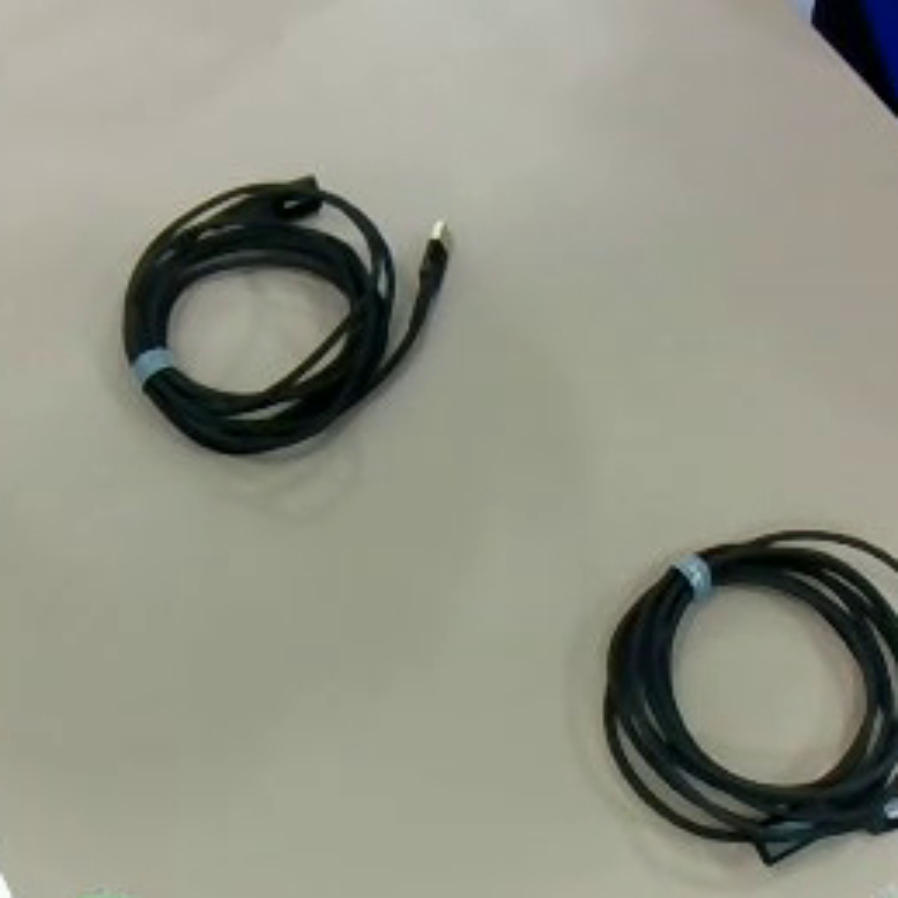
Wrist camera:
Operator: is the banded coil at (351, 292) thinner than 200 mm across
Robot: Yes.
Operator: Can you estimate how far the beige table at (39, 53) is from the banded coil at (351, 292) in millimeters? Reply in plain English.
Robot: Roughly 249 mm.
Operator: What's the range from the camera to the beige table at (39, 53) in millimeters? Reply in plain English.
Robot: Estimated at 614 mm.
